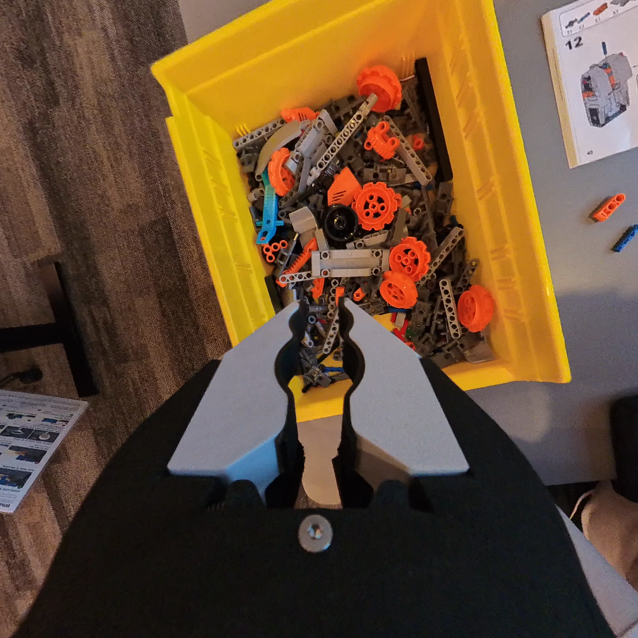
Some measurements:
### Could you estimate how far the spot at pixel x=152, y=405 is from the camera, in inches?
47.7 inches

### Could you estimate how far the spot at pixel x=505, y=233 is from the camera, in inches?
8.0 inches

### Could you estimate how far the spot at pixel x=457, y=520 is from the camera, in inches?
2.1 inches

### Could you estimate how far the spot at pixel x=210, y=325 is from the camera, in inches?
44.3 inches

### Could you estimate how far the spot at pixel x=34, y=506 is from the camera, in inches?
54.9 inches

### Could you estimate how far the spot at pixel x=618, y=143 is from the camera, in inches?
9.6 inches

